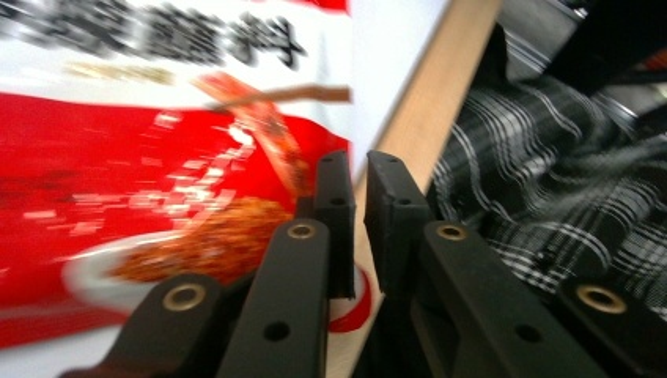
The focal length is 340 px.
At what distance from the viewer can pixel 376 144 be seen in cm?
14.4

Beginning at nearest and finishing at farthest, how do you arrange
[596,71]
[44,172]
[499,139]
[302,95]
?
[44,172], [302,95], [499,139], [596,71]

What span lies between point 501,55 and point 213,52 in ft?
0.75

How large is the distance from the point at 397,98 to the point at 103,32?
113mm

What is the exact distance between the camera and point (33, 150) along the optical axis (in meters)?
0.09

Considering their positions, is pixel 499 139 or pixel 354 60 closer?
pixel 354 60

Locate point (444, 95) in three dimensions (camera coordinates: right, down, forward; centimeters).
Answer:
(5.4, -4.6, 16.8)

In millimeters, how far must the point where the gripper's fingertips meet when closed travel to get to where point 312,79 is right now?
50

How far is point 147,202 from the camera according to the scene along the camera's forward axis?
96 millimetres

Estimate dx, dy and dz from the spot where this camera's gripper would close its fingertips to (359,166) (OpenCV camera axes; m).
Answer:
(0.000, -0.011, 0.023)

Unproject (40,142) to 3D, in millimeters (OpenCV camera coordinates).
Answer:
(-79, -13, 91)

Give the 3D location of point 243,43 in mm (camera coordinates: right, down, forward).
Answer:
(-32, -51, 120)

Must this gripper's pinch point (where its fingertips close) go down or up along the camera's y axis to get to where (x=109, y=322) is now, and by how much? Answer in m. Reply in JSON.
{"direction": "down", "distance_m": 0.033}

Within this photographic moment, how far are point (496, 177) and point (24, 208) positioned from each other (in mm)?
233

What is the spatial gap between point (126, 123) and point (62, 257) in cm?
3.9

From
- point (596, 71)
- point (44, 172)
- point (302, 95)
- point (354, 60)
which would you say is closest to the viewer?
point (44, 172)

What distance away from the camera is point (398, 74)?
6.32 inches

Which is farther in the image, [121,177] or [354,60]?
[354,60]

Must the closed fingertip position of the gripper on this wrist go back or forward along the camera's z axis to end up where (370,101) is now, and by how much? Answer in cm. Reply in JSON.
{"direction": "forward", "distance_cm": 3.6}

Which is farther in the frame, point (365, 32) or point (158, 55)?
point (365, 32)

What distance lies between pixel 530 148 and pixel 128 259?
24.2cm

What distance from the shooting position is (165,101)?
0.10 metres

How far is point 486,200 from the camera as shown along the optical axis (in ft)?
0.73

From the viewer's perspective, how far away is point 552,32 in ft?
3.66

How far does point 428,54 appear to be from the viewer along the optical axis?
0.17 metres

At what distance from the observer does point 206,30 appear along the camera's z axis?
4.52 inches

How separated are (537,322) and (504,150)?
204 millimetres
